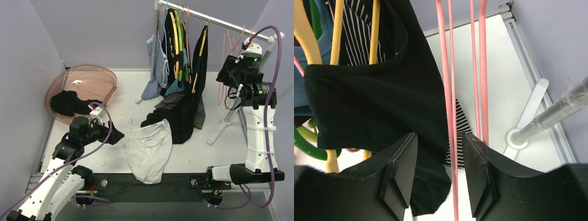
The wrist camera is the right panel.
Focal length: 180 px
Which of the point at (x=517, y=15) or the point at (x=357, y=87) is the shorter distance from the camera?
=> The point at (x=357, y=87)
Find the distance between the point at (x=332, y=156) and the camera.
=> 17.0 cm
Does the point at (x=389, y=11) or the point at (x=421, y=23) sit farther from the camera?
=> The point at (x=421, y=23)
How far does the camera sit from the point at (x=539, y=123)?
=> 25.8 cm
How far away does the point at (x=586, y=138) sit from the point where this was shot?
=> 44.2 cm
